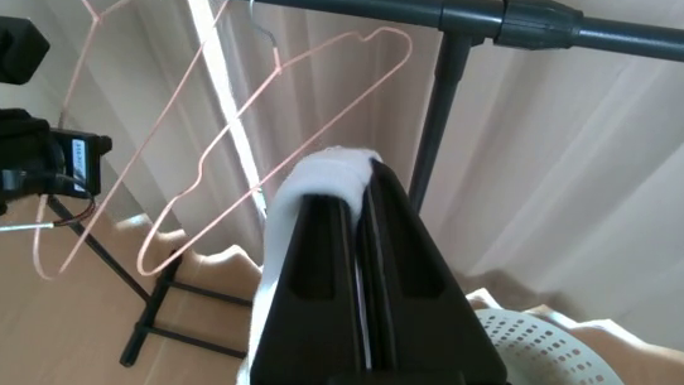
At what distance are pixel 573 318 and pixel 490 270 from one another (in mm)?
358

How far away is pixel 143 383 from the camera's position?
4.088 feet

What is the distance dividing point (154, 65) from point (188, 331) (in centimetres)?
90.9

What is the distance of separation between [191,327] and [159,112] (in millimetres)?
772

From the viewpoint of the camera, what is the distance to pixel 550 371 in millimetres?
1142

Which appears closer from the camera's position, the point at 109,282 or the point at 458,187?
the point at 458,187

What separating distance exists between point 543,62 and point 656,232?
476mm

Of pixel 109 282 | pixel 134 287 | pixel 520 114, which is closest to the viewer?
pixel 520 114

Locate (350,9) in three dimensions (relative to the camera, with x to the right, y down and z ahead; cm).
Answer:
(0.6, -13.2, 29.6)

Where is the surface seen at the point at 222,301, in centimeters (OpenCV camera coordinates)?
(-40.7, 37.0, 139.0)

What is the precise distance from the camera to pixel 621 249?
3.044 ft

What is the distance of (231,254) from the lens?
148.9cm

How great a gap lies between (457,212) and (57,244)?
1.457 m

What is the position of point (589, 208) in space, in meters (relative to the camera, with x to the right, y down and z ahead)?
(0.498, 0.033, 0.852)

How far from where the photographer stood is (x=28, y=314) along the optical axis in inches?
53.52

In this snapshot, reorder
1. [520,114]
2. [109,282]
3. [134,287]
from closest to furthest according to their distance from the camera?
1. [520,114]
2. [134,287]
3. [109,282]

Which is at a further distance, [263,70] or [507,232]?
[507,232]

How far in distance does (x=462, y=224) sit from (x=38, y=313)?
142.4 cm

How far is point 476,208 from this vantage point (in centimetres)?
99.8

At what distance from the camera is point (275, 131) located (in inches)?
35.05

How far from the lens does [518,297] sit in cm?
128.4

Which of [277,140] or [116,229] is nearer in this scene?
[277,140]

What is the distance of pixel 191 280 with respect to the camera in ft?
4.691
